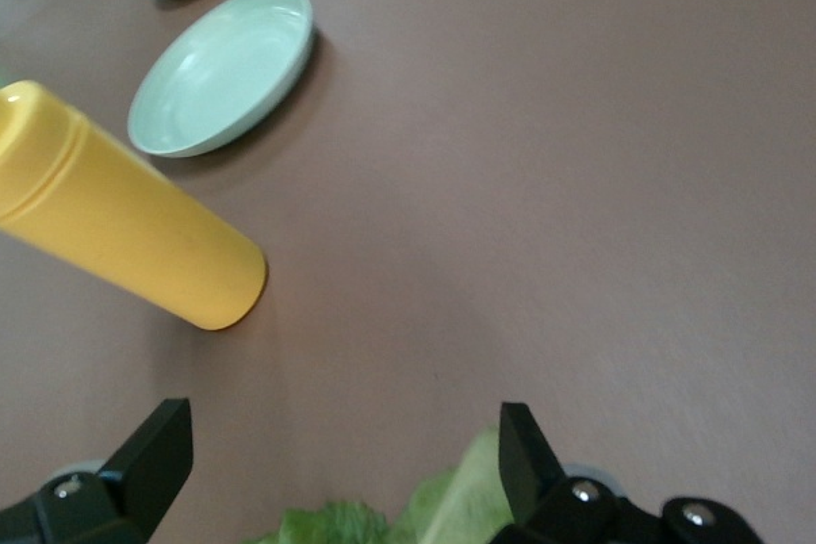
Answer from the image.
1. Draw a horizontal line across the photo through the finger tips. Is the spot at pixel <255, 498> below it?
Yes.
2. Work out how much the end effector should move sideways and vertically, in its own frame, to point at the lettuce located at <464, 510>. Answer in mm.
You'd move 39 millimeters to the right and 47 millimeters down.
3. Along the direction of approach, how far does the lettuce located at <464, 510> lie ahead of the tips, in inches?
0.8 inches forward.
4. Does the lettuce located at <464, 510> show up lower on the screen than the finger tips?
Yes.
